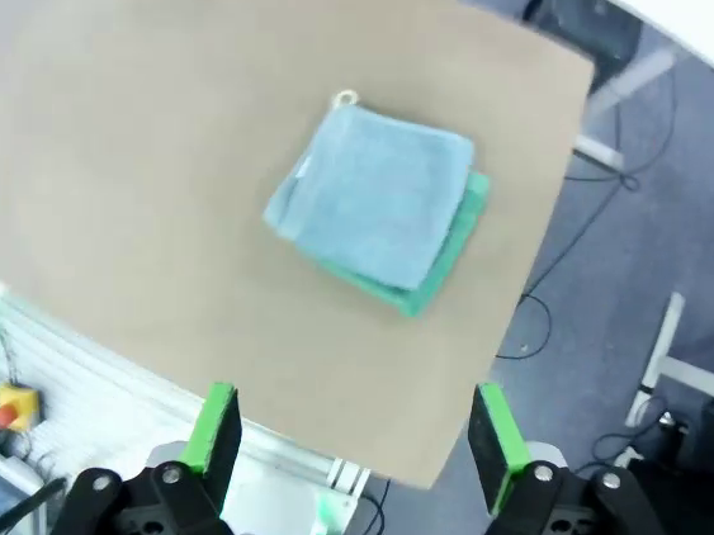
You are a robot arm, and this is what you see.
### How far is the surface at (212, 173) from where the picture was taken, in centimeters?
52.9 cm

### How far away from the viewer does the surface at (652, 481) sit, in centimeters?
118.1 cm

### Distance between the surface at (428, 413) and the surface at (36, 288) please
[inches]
22.2 in

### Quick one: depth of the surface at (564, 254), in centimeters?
139.8 cm

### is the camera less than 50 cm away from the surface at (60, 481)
no

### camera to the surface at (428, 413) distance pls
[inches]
21.0 in

